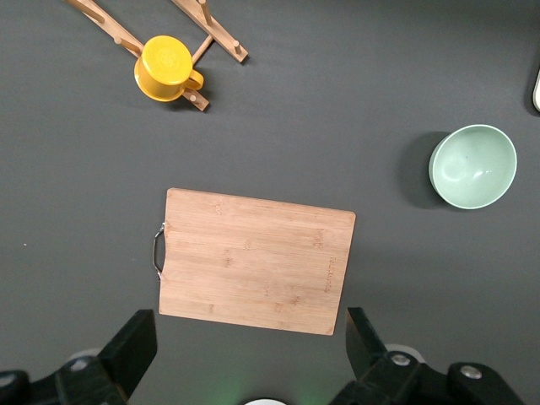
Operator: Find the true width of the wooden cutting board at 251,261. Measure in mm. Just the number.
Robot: 324
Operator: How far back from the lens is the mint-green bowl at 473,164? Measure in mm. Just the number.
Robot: 554
